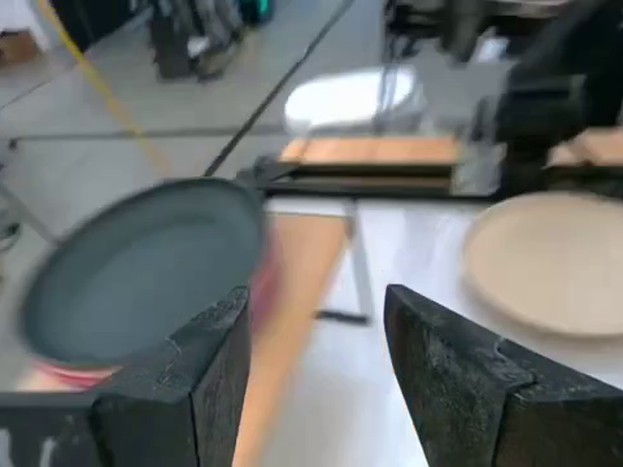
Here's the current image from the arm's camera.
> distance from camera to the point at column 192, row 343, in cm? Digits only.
7.3
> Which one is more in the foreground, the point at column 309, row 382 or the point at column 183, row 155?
point at column 309, row 382
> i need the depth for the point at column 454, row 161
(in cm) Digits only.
60.6
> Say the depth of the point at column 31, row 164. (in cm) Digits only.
297.7
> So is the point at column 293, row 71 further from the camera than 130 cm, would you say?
yes
